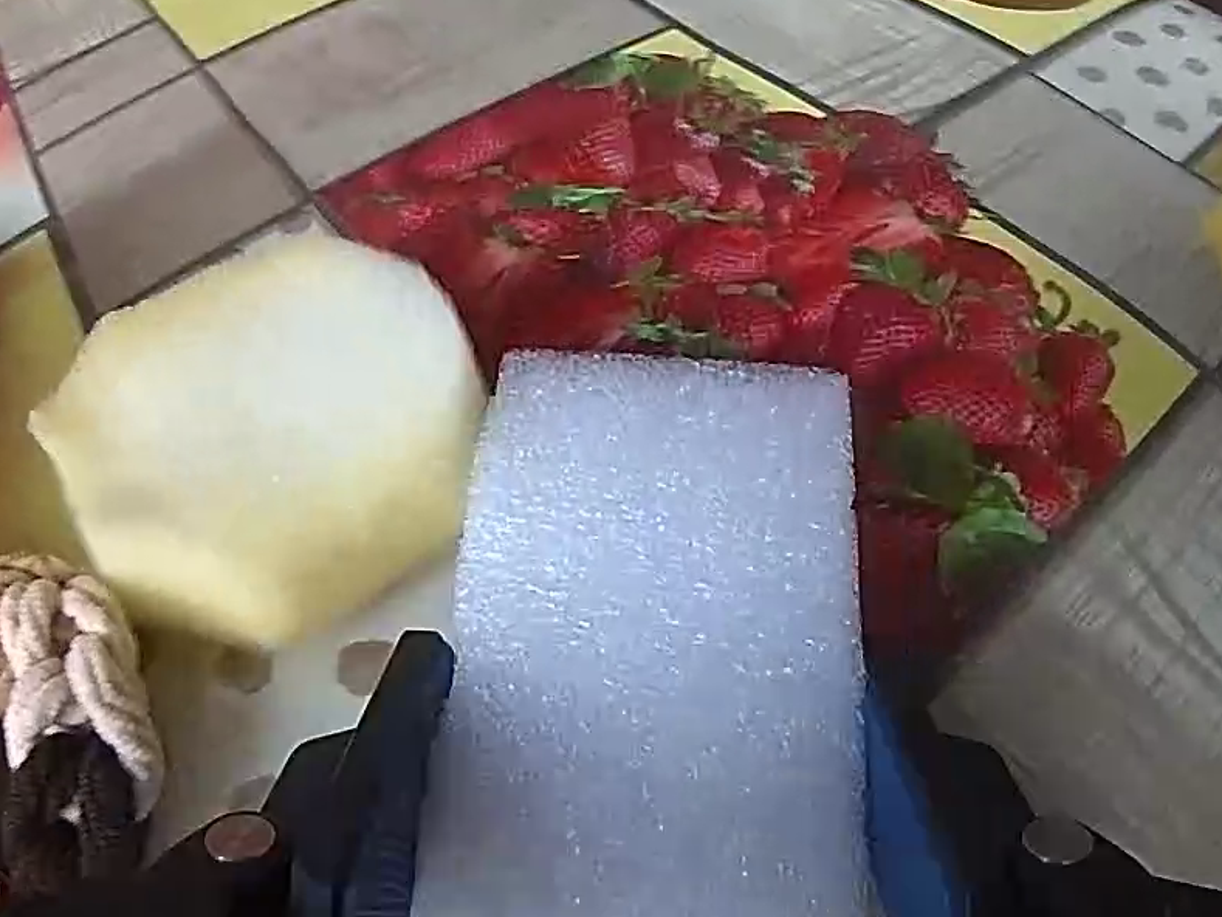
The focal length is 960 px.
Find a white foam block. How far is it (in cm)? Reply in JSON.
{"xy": [640, 821], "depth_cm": 9.8}
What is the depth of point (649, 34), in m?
0.230
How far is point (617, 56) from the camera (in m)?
0.224
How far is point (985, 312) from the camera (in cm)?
16.7
